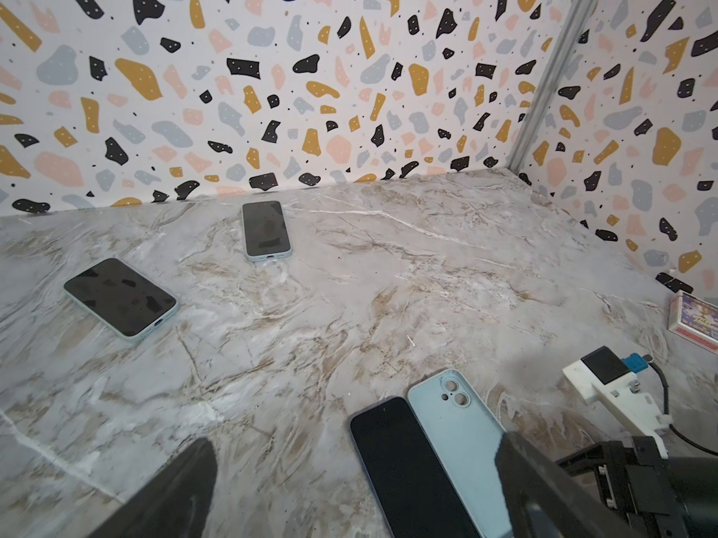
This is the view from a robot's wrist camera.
In which direction and by how much should the end effector translate sideways to align with the pale mint phone case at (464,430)?
[A] right 4.8 in [B] left 4.8 in
A
The pale mint phone case — depth?
[A] 6.6 in [B] 13.1 in [C] 3.3 in [D] 26.0 in
B
